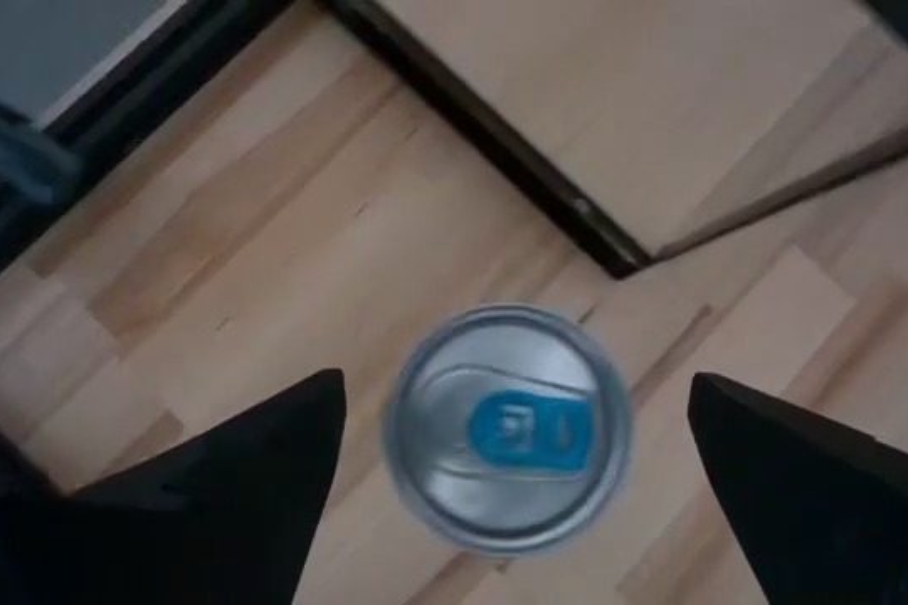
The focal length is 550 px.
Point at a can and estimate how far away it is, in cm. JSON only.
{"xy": [506, 427], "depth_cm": 10.9}
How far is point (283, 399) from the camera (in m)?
0.09
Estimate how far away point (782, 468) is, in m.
0.08
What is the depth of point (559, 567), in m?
0.24
